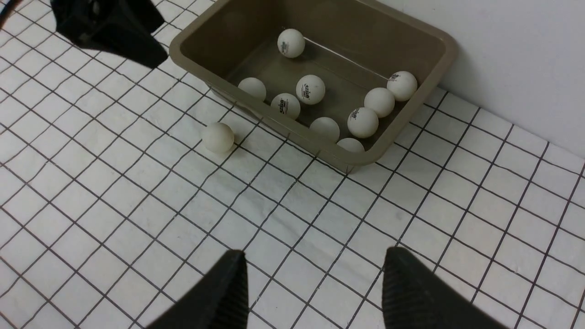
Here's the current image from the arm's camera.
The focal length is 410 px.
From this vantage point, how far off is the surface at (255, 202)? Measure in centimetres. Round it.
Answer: around 52 cm
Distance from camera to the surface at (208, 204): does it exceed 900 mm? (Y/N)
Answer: N
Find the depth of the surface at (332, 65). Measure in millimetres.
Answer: around 623 mm
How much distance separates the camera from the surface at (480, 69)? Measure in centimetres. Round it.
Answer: around 54 cm
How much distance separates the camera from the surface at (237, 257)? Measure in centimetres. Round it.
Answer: around 11 cm
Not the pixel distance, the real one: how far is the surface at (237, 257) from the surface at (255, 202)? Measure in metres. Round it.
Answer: around 0.41 m
